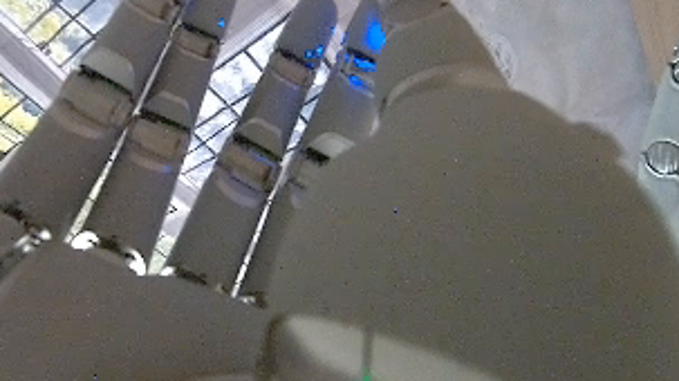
Query: Which one is more distant from the lens: the surface at 50,124 or the surface at 565,95?
Result: the surface at 565,95
Query: What's farther from the viewpoint: the surface at 10,337 or the surface at 561,81?
Result: the surface at 561,81
Query: Is the surface at 97,88 at a shallower depth than the surface at 518,39? Return a boolean.
Result: true
